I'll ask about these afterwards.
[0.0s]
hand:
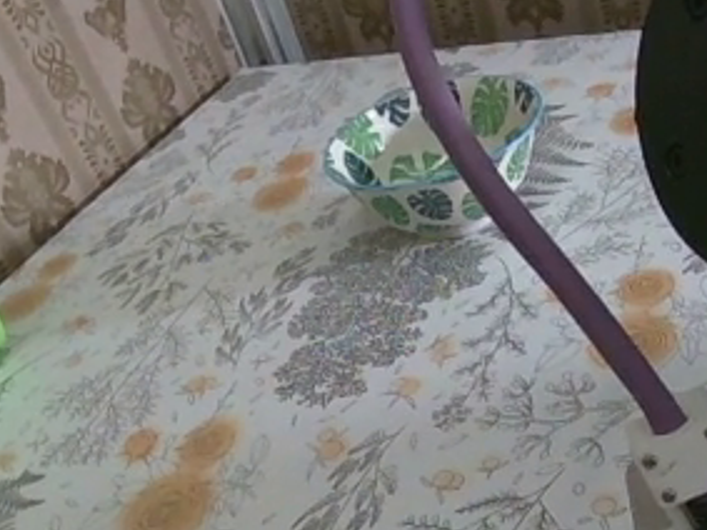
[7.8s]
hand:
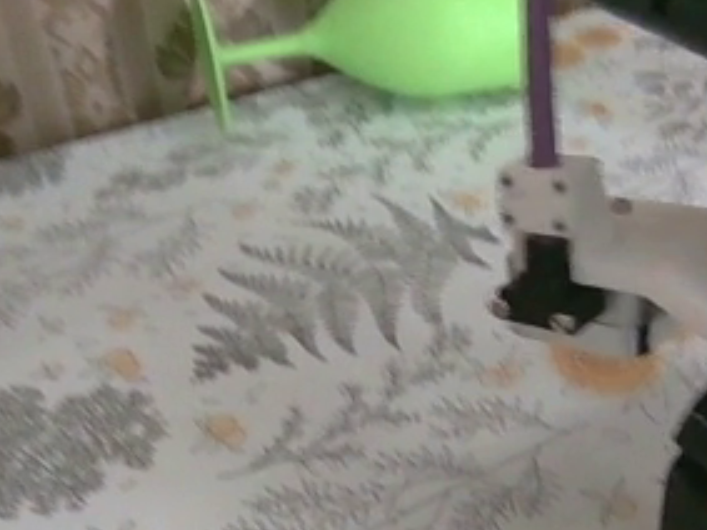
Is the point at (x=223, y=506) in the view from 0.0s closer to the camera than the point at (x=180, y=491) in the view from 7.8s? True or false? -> false
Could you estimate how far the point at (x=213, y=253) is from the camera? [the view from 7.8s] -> 45.3 centimeters
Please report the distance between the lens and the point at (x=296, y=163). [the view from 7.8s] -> 51.2 centimeters
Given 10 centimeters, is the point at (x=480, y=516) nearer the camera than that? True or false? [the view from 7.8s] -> false
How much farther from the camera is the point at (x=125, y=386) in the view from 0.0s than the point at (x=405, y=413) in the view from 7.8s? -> 15.9 centimeters
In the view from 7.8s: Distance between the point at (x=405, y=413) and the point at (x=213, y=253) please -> 13.3 centimeters
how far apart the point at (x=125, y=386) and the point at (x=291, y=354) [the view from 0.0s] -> 9.5 centimeters
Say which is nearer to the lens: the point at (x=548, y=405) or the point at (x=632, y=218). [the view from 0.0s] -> the point at (x=548, y=405)
